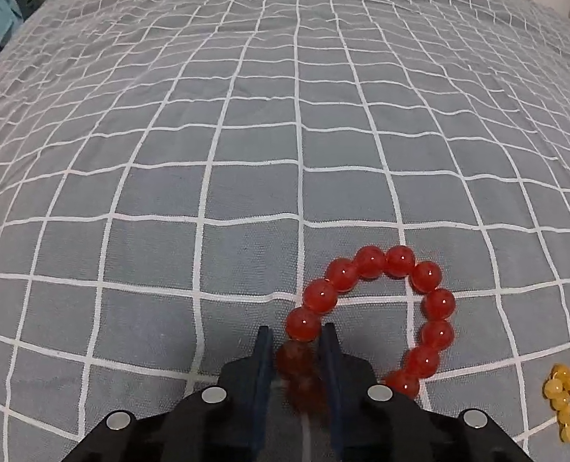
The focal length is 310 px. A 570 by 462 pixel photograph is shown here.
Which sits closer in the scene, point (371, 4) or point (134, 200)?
point (134, 200)

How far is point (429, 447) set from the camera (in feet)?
0.164

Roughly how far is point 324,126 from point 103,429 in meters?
0.188

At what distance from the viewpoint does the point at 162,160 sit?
169 mm

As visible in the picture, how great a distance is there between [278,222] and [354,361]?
7.4cm

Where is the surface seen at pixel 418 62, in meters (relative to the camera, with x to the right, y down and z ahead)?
(0.132, -0.176, 0.264)

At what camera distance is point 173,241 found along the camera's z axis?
13.8 cm

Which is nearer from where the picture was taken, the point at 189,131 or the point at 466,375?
the point at 466,375

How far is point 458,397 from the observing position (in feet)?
0.320

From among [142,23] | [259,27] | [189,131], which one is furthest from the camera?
[142,23]

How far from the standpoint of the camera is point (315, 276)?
0.128 meters

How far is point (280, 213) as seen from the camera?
0.481 ft

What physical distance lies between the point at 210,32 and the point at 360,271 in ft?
1.108

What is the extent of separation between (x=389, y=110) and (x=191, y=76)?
0.532 feet

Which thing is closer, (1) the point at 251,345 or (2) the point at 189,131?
(1) the point at 251,345

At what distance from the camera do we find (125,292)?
124 mm

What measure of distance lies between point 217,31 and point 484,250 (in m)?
0.356

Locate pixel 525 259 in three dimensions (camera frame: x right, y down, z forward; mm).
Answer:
(130, 12, 133)

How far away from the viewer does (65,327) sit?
0.113 metres

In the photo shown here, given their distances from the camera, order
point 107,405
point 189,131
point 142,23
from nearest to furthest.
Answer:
point 107,405 → point 189,131 → point 142,23

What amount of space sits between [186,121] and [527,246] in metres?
0.223

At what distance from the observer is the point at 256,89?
8.57 inches

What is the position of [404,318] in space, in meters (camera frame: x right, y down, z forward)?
(0.049, 0.035, 0.118)
